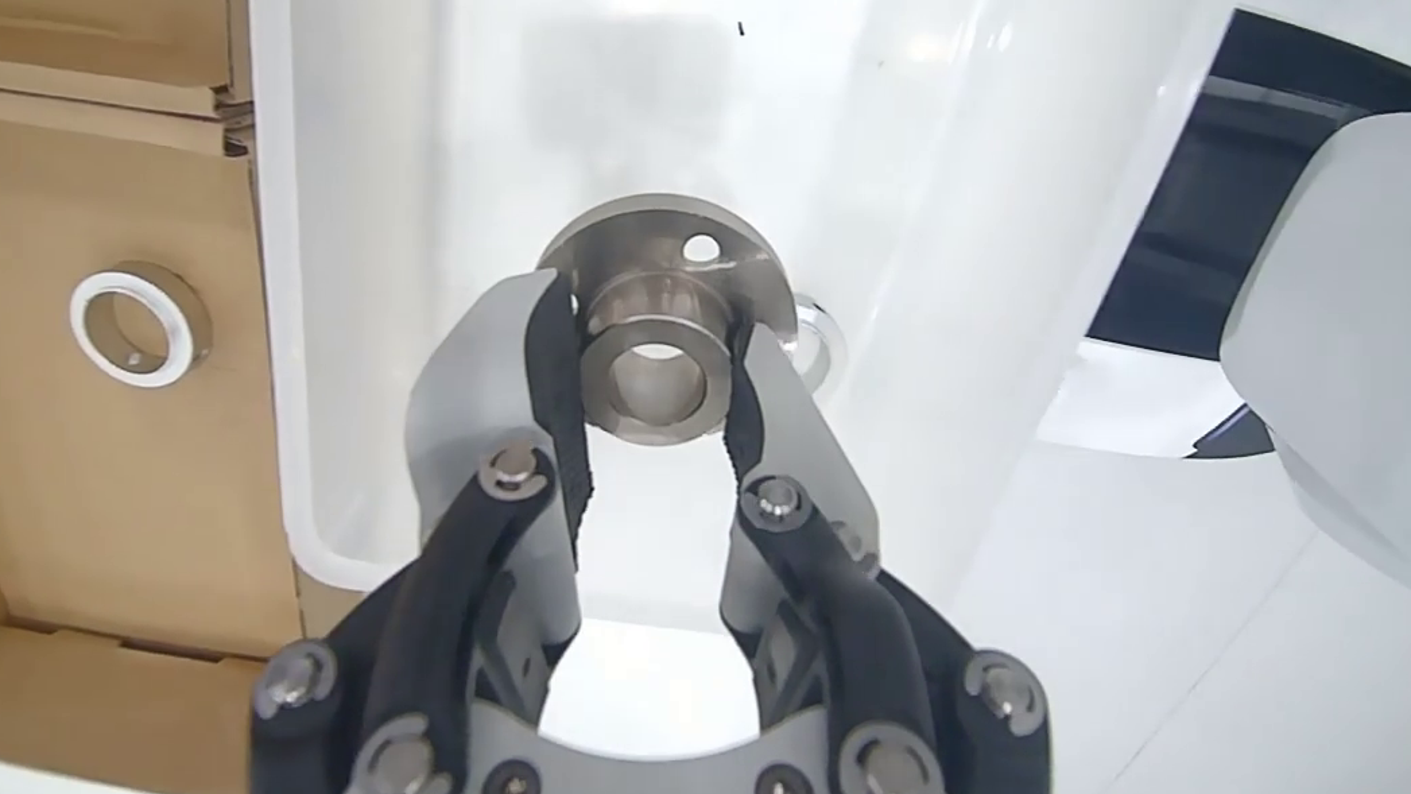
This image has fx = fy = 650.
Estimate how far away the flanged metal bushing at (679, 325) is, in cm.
13.2
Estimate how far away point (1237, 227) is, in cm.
58.8
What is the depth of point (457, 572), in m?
0.080
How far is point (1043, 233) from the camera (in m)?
0.242
